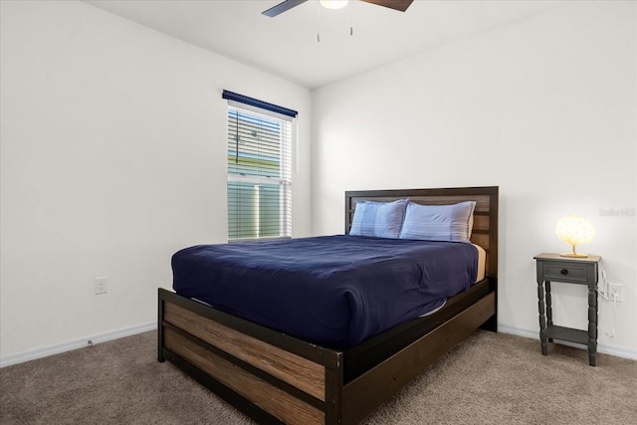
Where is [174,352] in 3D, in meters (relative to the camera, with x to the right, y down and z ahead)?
(-0.89, 0.87, 2.17)

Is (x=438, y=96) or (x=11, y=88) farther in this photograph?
(x=438, y=96)

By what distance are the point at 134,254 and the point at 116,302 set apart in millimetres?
394

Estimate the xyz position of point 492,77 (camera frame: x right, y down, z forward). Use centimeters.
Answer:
(148, -115, 299)

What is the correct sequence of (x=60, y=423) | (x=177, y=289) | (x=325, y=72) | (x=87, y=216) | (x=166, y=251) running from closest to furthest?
1. (x=60, y=423)
2. (x=177, y=289)
3. (x=87, y=216)
4. (x=166, y=251)
5. (x=325, y=72)

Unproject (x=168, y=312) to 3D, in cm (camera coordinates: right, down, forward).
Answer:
(-94, 63, 221)

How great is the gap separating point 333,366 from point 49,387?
1768 millimetres

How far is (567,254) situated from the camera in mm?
2447

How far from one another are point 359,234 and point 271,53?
6.48 ft

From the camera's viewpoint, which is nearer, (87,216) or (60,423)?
(60,423)

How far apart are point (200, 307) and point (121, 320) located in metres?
1.34

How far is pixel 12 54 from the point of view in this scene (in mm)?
2328

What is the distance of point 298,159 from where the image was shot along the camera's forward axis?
4301mm

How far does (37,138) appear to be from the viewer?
2416 millimetres

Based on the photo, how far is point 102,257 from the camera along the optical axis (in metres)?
2.72

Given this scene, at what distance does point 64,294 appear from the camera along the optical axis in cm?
254

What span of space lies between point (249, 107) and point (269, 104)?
10.3 inches

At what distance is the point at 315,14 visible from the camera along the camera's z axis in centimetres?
278

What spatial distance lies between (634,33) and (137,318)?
4.24 m

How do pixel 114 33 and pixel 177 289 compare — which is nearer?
pixel 177 289

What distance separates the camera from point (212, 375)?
1.86 meters

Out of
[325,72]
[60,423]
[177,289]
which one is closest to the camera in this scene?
[60,423]

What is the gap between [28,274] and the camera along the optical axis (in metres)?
2.39
